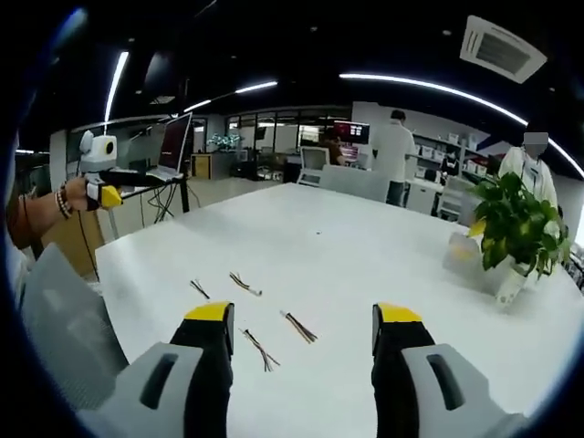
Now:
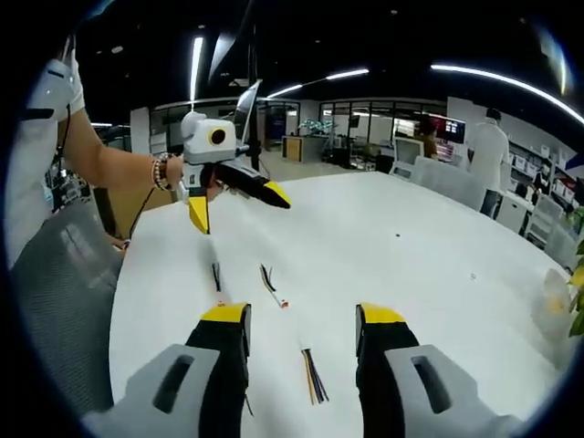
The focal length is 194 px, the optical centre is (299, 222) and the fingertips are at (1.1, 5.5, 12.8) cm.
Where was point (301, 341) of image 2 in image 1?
[281, 310]
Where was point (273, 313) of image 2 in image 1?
[254, 300]
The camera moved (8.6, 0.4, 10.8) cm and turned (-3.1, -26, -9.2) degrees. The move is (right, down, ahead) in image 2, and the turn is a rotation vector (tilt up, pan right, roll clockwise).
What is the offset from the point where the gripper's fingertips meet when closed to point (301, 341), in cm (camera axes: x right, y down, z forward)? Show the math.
Same point in image 1: (281, 310)
Lens distortion: large, but it has little effect on this depth
Without the rotation = (281, 310) rotated by (3.1, 26, 9.2) degrees = (357, 304)
Shift in x = 357 − 301 = 56 px
Pixels from centre = 357 − 299 = 58 px
Depth = (focal length × move right − pixels from centre × move ahead) ÷ shift = (194 × 8.6 − 58 × 10.8) ÷ 56 = (1668.4 − 626.4) ÷ 56 = 1042 ÷ 56 = 18.6 cm
Right of the camera ≈ 0.2 cm
Down from the camera ≈ 13.3 cm
From the fingertips = (right, down, depth) − fingertips = (0.2, 13.3, 18.6) − (1.1, 5.5, 12.8) = (-0.9, 7.8, 5.8) cm
Would closing now pinch that exact spot? no
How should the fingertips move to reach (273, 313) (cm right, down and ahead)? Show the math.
Same point in image 1: (254, 300)
Lens distortion: small
Without the rotation = (254, 300) rotated by (3.1, 26, 9.2) degrees = (332, 286)
Shift in x = 332 − 273 = 59 px
Pixels from centre = 332 − 299 = 33 px
Depth = (focal length × move right − pixels from centre × move ahead) ÷ shift = (194 × 8.6 − 33 × 10.8) ÷ 59 = (1668.4 − 356.4) ÷ 59 = 1312 ÷ 59 = 22.2 cm
Right of the camera ≈ -3.3 cm
Down from the camera ≈ 11.4 cm
From the fingertips = (right, down, depth) − fingertips = (-3.3, 11.4, 22.2) − (1.1, 5.5, 12.8) = (-4.4, 5.9, 9.4) cm
Would closing now pinch that exact spot? no
